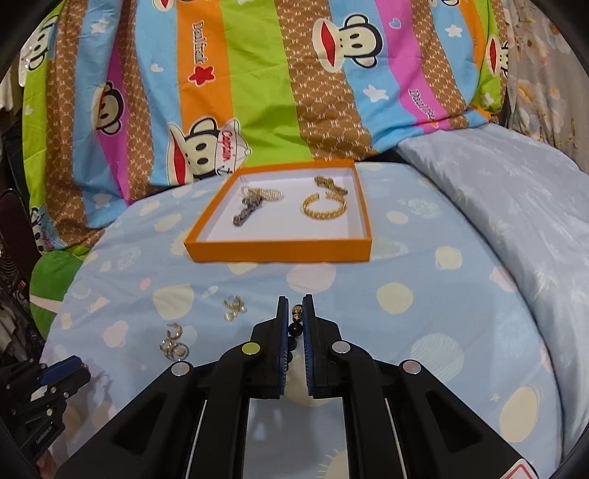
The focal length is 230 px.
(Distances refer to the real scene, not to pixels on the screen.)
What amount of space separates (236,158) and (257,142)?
62 mm

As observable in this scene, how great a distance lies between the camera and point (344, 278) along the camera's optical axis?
0.22 meters

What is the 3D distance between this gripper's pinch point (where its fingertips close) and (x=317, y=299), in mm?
78

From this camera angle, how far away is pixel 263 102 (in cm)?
44.3

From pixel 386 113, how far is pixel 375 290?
448 mm

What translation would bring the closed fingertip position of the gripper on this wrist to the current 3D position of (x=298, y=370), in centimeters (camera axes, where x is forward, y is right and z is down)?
(2.8, 0.1, 5.7)

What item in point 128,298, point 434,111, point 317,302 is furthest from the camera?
point 434,111

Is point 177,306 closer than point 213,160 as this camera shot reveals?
Yes

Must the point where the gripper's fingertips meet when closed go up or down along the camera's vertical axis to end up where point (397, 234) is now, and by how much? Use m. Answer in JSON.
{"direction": "up", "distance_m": 0.052}

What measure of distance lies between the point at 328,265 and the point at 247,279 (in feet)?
0.28

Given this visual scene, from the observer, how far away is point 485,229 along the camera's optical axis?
0.698ft

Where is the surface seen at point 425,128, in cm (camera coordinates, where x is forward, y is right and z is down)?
(41.5, 30.1, -27.8)

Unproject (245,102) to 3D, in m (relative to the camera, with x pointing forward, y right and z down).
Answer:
(0.446, -0.117, -0.339)

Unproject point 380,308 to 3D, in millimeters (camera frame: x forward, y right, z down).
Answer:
(187, 75, 53)

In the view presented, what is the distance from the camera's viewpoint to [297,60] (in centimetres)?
41.6

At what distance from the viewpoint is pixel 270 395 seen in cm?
6.1

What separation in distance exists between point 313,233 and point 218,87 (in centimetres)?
45.7

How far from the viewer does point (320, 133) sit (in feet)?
1.46

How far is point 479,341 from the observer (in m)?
0.14

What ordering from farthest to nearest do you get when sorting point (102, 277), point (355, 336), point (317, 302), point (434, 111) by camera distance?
point (434, 111), point (102, 277), point (317, 302), point (355, 336)

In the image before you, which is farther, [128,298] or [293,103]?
[293,103]

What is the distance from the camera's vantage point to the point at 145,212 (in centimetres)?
38.7

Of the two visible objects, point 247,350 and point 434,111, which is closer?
point 247,350

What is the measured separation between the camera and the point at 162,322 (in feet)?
0.66

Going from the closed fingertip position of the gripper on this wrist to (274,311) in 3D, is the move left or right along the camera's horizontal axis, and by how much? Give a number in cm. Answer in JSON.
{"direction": "left", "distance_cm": 2.1}

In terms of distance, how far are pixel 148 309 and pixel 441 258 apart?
13.14 inches

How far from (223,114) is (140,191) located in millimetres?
304
